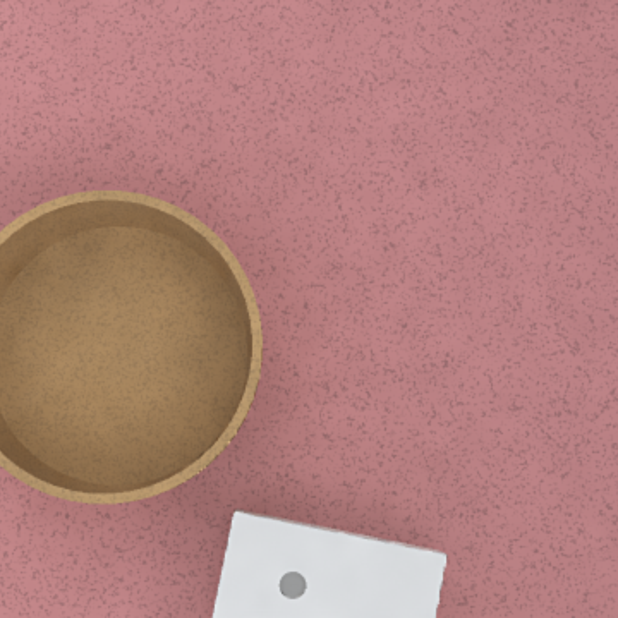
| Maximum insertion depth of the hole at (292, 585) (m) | 0.011 |
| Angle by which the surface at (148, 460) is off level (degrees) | 0 |
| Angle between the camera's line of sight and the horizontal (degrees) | 84 |
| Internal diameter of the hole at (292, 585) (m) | 0.012 |
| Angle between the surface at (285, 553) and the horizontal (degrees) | 0 |
